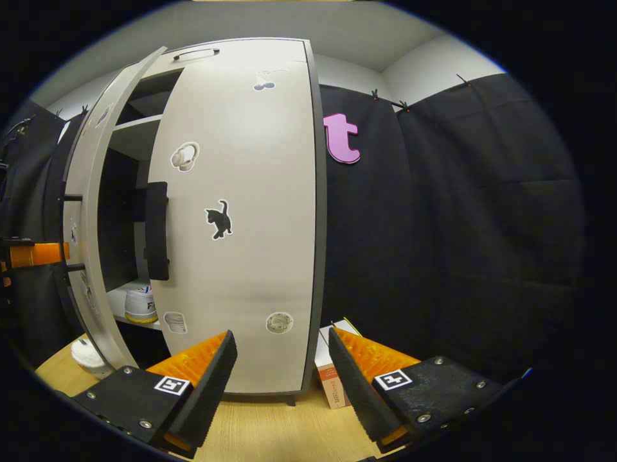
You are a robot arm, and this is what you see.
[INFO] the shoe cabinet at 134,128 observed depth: 10.5 in.
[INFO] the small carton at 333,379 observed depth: 12.7 in.
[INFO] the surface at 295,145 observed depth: 10.9 in.
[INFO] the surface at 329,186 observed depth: 32.3 in.
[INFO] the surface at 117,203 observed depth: 15.3 in.
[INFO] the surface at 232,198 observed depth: 10.0 in.
